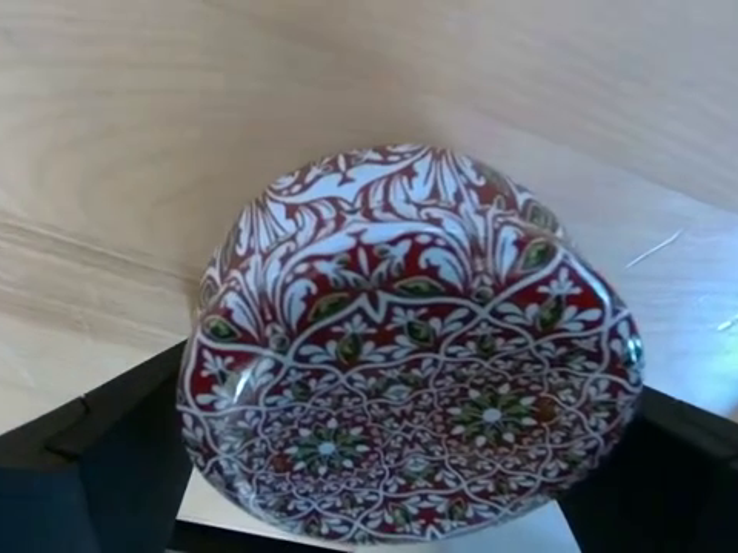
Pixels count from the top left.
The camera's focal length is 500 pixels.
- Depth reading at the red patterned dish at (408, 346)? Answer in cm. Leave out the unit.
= 6.5
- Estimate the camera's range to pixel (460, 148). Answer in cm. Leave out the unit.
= 8.2
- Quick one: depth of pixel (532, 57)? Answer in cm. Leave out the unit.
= 7.5
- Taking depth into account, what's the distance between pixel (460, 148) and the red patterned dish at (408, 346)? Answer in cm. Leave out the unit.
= 3.5
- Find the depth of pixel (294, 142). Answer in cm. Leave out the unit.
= 7.8
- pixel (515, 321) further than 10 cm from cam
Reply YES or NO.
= NO.
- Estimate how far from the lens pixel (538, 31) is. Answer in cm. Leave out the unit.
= 7.3
